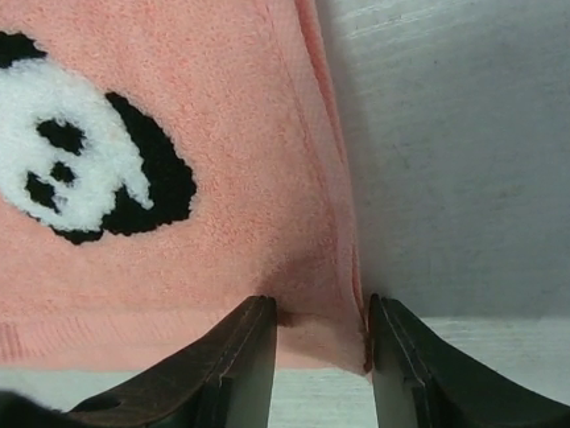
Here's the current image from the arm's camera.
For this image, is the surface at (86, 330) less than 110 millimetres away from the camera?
no
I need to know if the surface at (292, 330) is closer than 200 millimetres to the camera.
yes
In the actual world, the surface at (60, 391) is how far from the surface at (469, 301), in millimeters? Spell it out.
one hundred seventy-five millimetres
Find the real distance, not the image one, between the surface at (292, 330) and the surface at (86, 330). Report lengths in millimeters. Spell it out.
seventy-five millimetres
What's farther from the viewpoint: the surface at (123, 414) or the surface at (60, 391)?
the surface at (60, 391)
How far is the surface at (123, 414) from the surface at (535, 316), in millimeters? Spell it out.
one hundred twelve millimetres
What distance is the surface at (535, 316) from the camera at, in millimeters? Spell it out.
one hundred thirty-five millimetres
